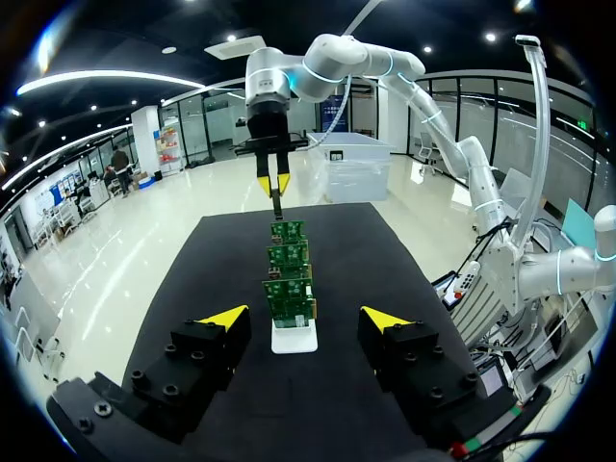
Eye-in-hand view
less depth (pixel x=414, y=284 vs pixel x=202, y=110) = pixel x=414, y=284
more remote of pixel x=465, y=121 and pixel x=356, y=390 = pixel x=465, y=121
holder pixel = x=294, y=339
